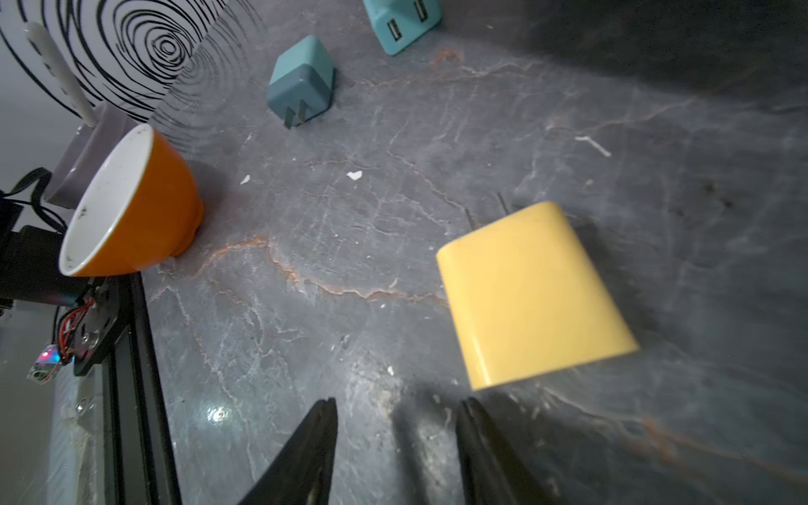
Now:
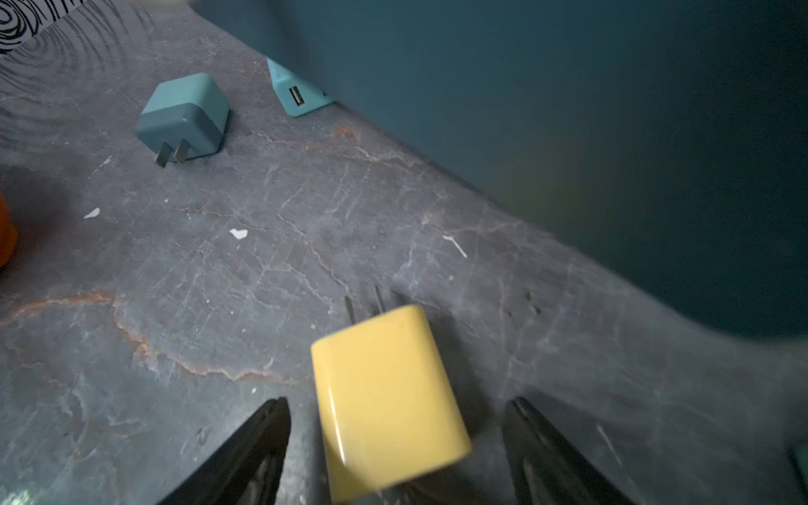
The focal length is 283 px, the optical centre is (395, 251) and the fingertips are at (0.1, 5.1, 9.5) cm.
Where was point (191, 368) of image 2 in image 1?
[330, 289]
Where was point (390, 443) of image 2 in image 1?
[534, 337]
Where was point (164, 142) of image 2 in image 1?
[288, 107]
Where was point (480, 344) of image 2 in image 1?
[636, 251]
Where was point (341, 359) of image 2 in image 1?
[468, 261]
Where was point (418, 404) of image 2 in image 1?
[565, 298]
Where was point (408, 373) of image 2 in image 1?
[549, 268]
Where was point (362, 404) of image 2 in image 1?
[496, 303]
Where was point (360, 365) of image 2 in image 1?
[490, 265]
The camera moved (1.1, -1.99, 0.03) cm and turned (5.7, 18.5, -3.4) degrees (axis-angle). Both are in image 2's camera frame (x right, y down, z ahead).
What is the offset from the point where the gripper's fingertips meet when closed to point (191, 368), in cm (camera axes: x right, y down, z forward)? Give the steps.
Same point in image 1: (330, 289)
Lens distortion: small, but non-square pixels can throw off triangulation
Depth ≈ 12.7 cm
Right of the camera ≈ -9.2 cm
Down from the camera ≈ 4.9 cm
Offset = (right, down, depth) − fingertips = (-9.2, 4.9, 12.7) − (0.1, 5.1, 9.5) = (-9.3, -0.2, 3.2) cm
Would closing now pinch that exact spot? no
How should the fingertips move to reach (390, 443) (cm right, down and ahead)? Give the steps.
Same point in image 1: (534, 337)
Lens distortion: small, but non-square pixels can throw off triangulation
Depth ≈ 7.8 cm
Right of the camera ≈ -0.1 cm
Down from the camera ≈ 4.9 cm
Offset = (right, down, depth) − fingertips = (-0.1, 4.9, 7.8) − (0.1, 5.1, 9.5) = (-0.2, -0.2, -1.7) cm
Would closing now pinch that exact spot? yes
